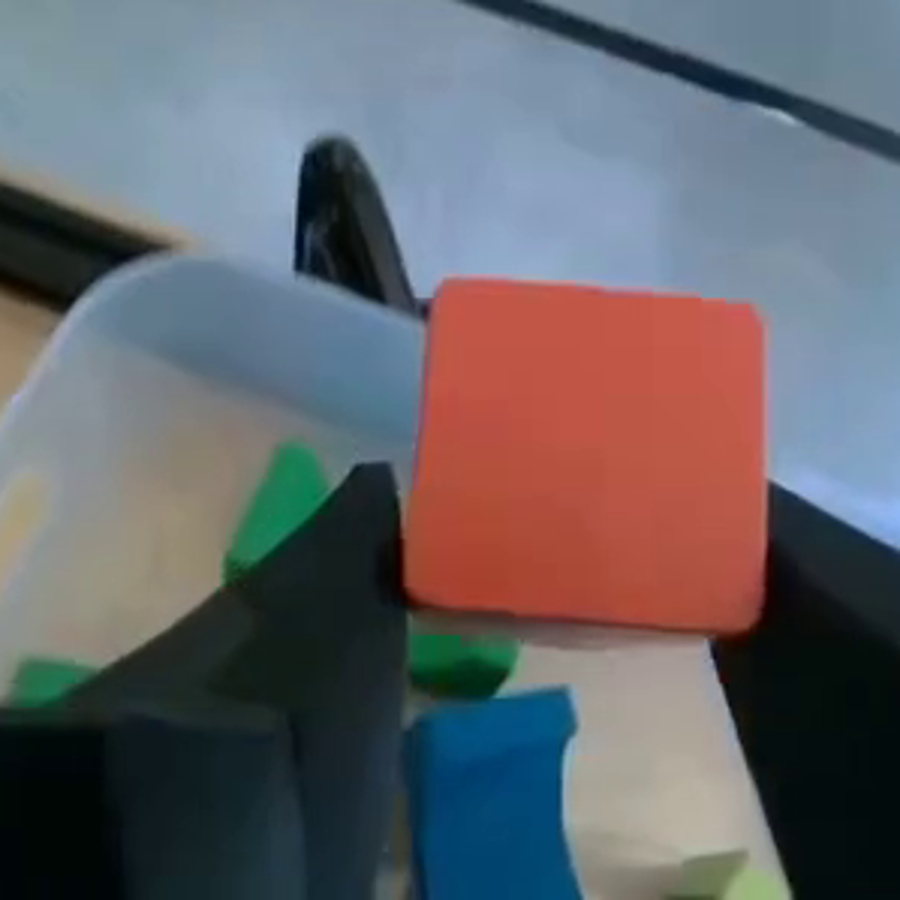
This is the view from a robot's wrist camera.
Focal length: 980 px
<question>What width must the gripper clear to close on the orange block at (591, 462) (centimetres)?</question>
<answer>3.0 centimetres</answer>
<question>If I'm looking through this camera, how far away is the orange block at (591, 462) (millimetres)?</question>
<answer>87 millimetres</answer>
